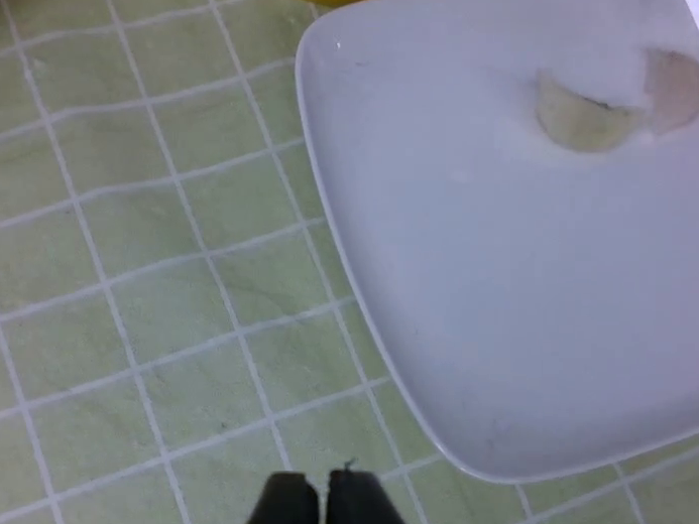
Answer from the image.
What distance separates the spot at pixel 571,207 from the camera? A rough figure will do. roughly 455 mm
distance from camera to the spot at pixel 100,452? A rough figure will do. roughly 373 mm
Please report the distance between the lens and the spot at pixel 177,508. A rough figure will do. roughly 372 mm
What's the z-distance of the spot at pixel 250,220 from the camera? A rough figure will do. roughly 421 mm
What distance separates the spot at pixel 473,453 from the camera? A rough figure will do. roughly 396 mm
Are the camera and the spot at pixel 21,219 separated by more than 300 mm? yes
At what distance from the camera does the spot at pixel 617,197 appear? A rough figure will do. roughly 463 mm
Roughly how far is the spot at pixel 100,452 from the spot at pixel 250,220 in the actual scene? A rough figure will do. roughly 125 mm
